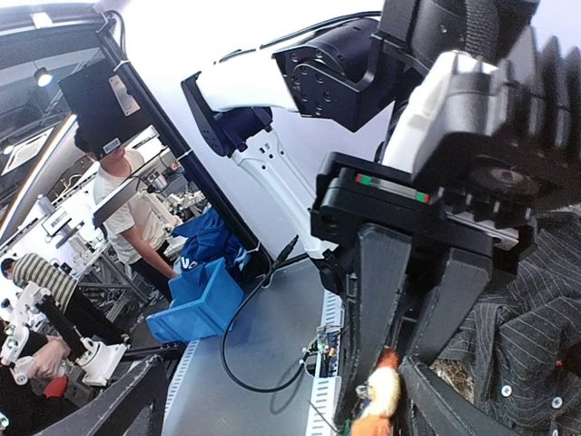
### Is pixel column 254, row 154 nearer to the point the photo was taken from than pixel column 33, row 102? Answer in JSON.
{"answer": true}

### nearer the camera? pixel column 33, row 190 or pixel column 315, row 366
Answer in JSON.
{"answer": "pixel column 315, row 366"}

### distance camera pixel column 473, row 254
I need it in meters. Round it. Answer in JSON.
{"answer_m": 0.10}

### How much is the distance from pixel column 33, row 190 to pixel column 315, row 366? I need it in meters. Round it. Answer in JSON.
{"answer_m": 4.60}

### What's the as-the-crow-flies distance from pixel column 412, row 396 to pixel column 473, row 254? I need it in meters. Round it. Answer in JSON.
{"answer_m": 0.05}

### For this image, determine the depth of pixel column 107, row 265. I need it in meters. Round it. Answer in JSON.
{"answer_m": 3.11}

